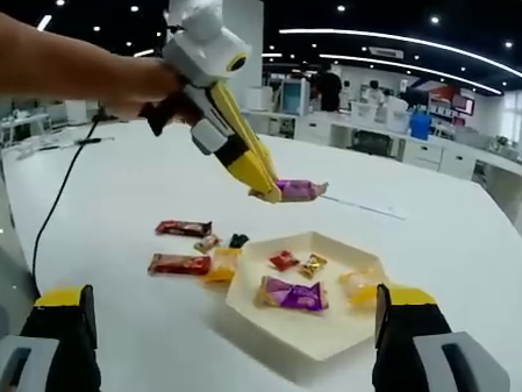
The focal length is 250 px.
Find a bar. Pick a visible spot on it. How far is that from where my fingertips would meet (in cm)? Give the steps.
Where the fingertips would meet: at (257, 279), depth ≈ 12.8 cm
Bar: at (299, 190), depth ≈ 25.6 cm
Forward = object depth − fingertip depth = 25.6 − 12.8 = 12.8 cm
Right of the fingertips ≈ 5.6 cm
Down from the fingertips ≈ -4.4 cm
Distance = √(forward² + right² + down²) = √(12.8² + 5.6² + (-4.4)²) = 14.6 cm
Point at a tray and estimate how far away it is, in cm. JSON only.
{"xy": [305, 332], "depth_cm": 22.1}
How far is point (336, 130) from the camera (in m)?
2.48
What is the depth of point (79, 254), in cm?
32.5
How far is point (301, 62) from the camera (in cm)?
565.1
